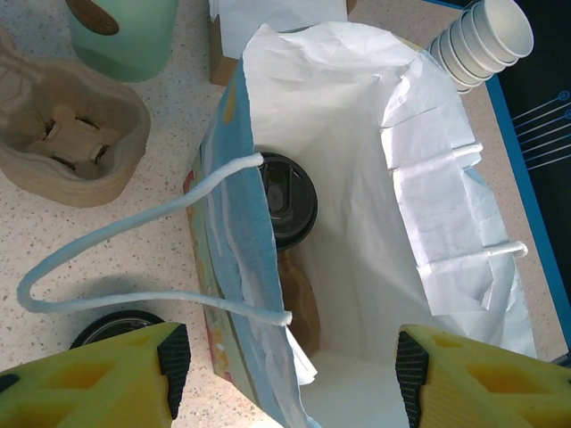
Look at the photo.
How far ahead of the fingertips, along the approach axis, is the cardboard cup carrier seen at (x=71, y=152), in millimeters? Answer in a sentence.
Depth-wise, along the approach, the cardboard cup carrier seen at (x=71, y=152) lies in front of the fingers by 227 millimeters.
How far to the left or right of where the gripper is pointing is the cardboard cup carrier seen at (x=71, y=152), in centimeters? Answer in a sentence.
The arm's lateral step to align the jaws with the cardboard cup carrier seen at (x=71, y=152) is 19.6 centimeters left.
